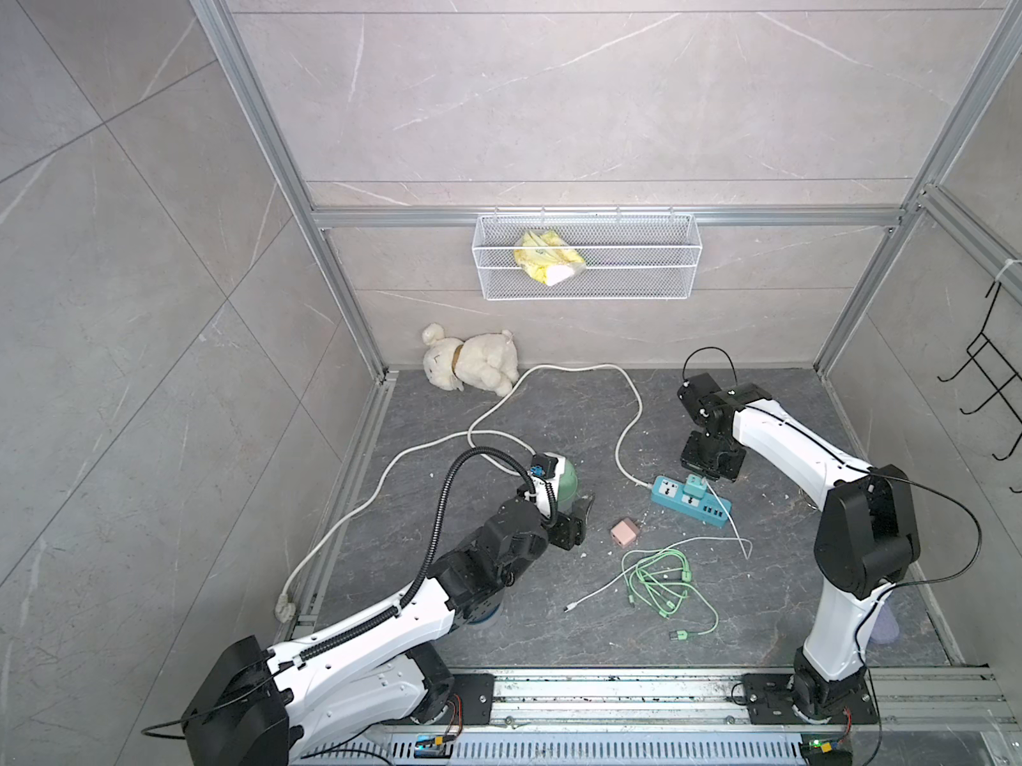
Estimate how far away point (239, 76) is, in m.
0.744
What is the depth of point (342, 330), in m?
1.094
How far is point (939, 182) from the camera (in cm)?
87.3
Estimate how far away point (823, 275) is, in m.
1.058
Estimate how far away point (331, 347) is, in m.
1.059
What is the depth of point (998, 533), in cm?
76.2
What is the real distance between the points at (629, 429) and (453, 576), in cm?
61.4
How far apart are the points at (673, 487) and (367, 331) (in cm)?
83.1
